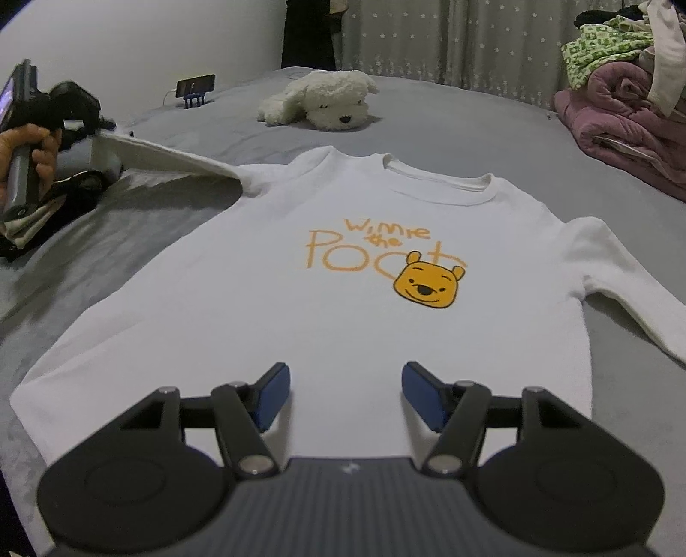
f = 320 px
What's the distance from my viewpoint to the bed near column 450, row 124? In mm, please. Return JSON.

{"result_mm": 613}

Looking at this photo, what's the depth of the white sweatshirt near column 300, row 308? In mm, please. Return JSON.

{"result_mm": 216}

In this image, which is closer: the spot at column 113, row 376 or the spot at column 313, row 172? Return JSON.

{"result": "spot at column 113, row 376"}

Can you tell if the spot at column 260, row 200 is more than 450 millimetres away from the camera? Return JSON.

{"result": false}

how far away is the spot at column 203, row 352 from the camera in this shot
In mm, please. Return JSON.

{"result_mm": 189}

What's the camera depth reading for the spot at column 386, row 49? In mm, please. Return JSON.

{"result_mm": 1949}

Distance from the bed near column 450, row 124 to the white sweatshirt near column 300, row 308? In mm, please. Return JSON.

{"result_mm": 615}

